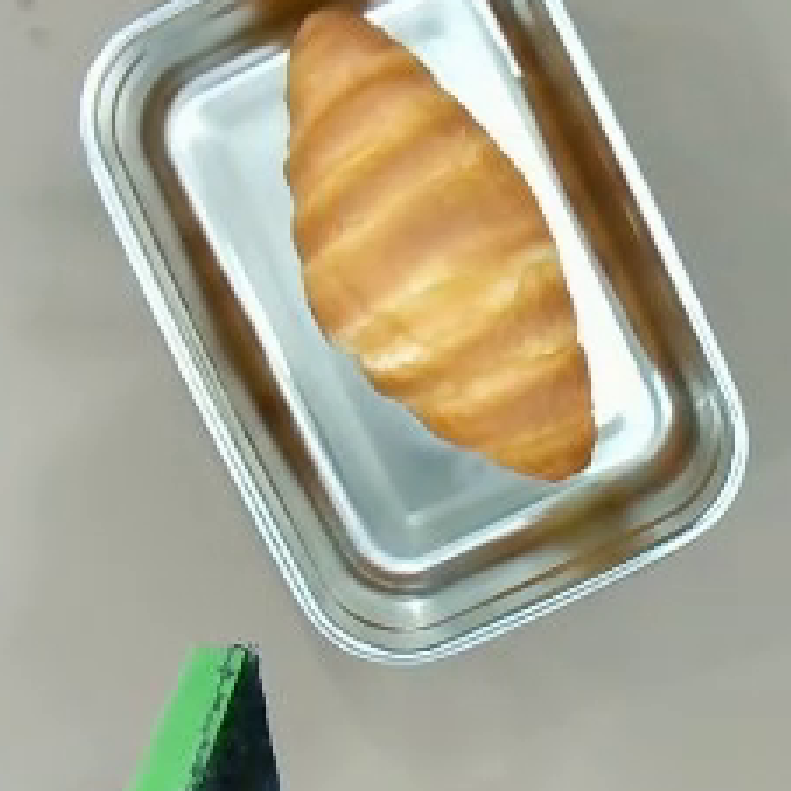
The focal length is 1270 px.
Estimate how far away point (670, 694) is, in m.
0.39
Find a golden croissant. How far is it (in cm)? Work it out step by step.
Position in the image: (425, 246)
Endpoints: (354, 11), (487, 457)
Span in the image = √((487 − 354)² + (457 − 11)²) = 465 px
Physical span ≈ 13.0 cm
Depth = focal length × physical span / span in the image = 1270 × 13.0 / 465 = 35.5 cm
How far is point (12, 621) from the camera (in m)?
0.37
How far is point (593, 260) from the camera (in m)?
0.38
